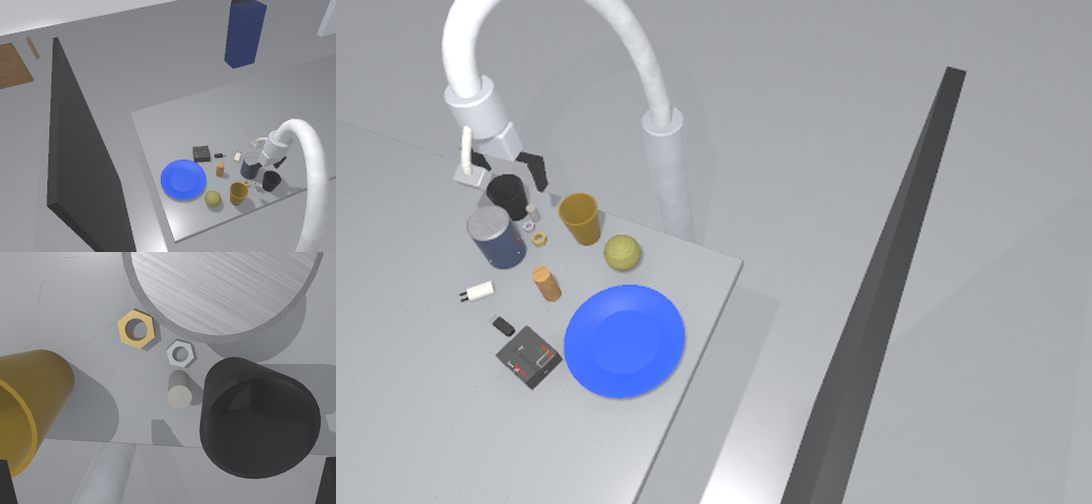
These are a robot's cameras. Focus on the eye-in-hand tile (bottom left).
> Should the jaws be shifted right to match up with the nut seen at (179,360)?
1) Yes
2) No
1)
> What's the approach-axis offset to the nut seen at (179,360) from the fingertips?
1) 106.8 centimeters
2) 12.9 centimeters
3) 26.1 centimeters
4) 52.8 centimeters
2)
> Is the can seen at (220,289) within a radius of 9 centimeters around the gripper fingertips?
1) No
2) Yes
2)
